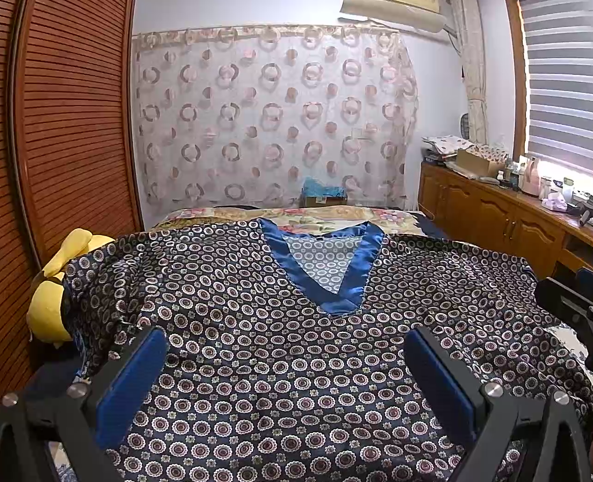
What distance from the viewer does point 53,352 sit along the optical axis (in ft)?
1.635

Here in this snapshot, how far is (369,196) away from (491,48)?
1.693 m

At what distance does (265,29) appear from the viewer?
171.0cm

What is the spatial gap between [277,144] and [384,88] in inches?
38.52

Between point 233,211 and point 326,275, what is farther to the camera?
point 233,211

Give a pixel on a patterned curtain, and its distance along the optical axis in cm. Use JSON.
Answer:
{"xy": [274, 115], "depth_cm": 199.1}

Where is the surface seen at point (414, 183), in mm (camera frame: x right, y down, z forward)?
(1021, -497, 2285)

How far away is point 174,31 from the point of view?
1.618 meters

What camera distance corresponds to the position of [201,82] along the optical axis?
1818 millimetres

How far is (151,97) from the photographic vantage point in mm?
1796

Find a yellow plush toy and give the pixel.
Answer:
(58, 291)

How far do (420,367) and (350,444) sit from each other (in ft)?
0.498

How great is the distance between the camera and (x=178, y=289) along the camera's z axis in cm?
32.9

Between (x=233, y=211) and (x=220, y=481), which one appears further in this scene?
(x=233, y=211)

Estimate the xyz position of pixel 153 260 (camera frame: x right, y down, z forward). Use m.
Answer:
(-0.203, 0.028, 0.370)

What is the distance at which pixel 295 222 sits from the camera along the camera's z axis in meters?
1.431

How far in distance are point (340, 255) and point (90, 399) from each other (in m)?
0.458

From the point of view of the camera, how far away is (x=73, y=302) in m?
0.277

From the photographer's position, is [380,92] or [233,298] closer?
[233,298]

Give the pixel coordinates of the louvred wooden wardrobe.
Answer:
(10, 170)
